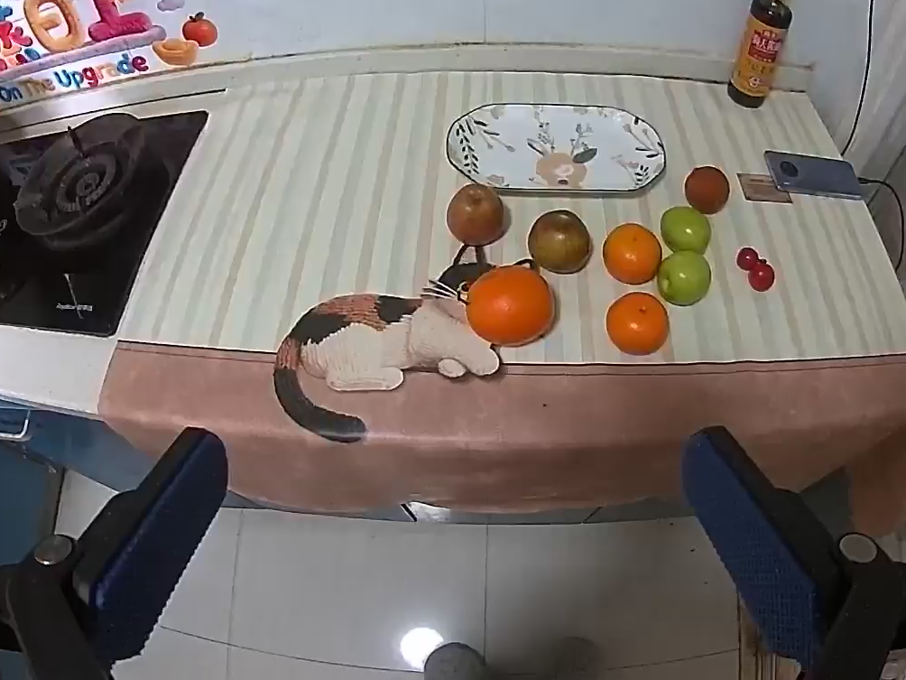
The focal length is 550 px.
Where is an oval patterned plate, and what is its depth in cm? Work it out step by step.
Pixel: (506, 144)
Edges: (447, 144), (664, 151)
Apparent size = sqrt((664 - 447)^2 + (151 - 144)^2) = 217 px
Real size ≈ 27.9 cm
Distance from the camera = focal length * real size / apparent size = 550 * 27.9 / 217 = 70.7 cm
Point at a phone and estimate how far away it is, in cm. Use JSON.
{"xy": [798, 173], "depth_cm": 65.4}
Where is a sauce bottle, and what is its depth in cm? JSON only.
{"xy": [757, 55], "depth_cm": 66.9}
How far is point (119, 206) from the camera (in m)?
0.68
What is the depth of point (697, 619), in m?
0.97
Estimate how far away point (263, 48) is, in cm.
79.0
